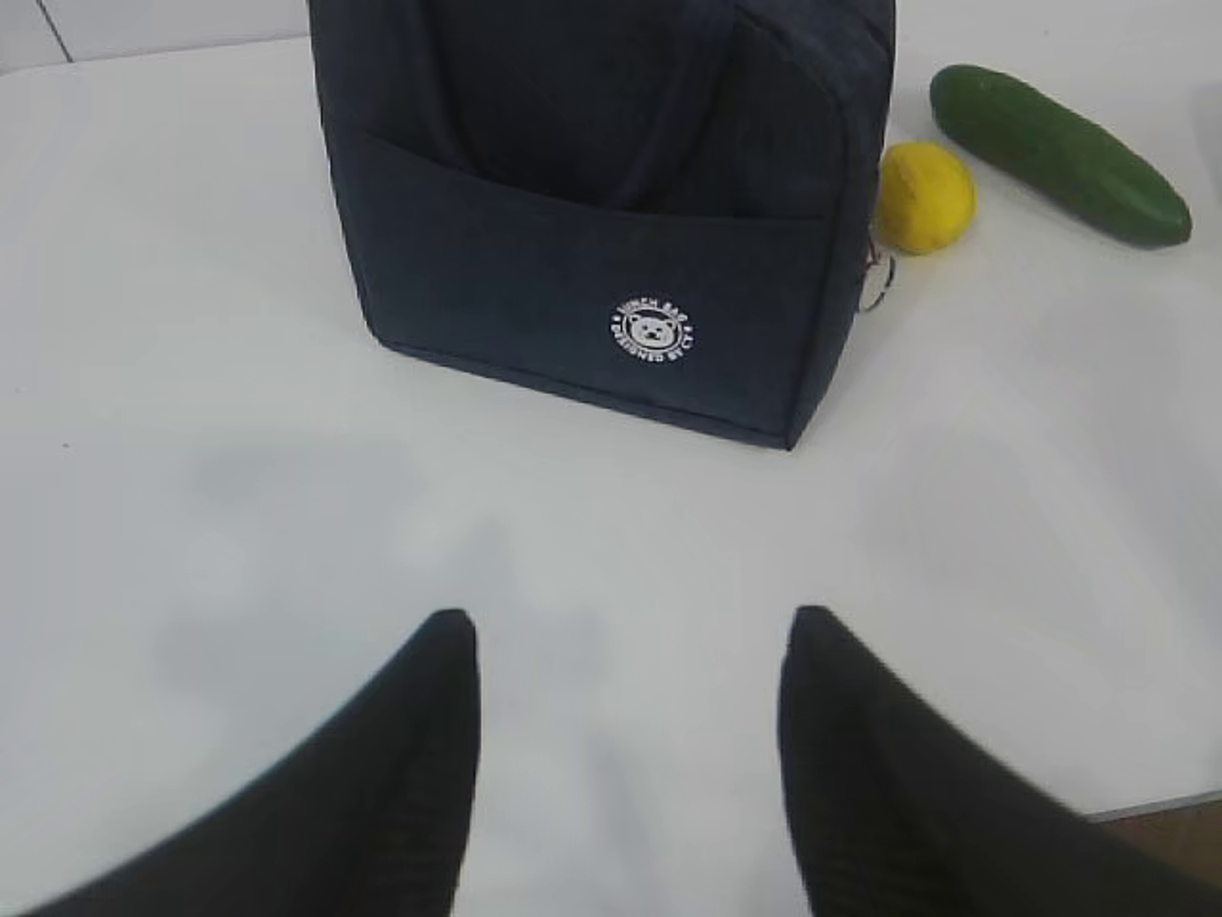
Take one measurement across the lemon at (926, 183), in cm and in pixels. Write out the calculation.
Real size ≈ 6.0 cm
Opposite edges: (926, 142), (926, 253)
Apparent size = 253 − 142 = 111 px
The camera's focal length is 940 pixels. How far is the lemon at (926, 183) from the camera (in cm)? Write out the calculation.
Distance = focal length × real size / apparent size = 940 × 6.0 / 111 = 50.8 cm
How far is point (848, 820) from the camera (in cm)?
8.9
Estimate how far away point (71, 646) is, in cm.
38.1
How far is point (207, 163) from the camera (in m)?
0.569
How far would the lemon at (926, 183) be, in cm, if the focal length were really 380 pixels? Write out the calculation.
Distance = focal length × real size / apparent size = 380 × 6.0 / 111 = 20.5 cm
